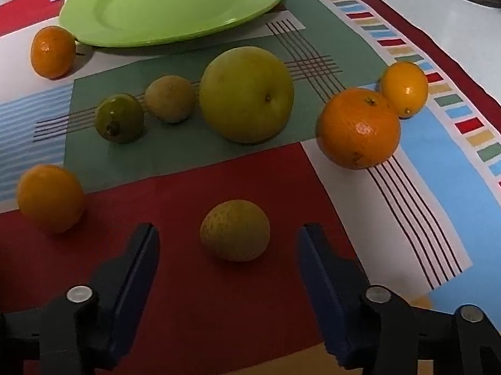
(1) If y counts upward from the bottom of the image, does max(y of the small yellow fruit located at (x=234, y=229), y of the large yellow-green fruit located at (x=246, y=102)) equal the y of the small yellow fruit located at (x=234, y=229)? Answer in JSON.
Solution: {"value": "no"}
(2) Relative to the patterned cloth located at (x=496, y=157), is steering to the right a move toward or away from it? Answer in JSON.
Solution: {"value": "toward"}
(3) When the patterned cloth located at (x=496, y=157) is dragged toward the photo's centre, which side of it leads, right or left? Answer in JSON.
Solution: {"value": "left"}
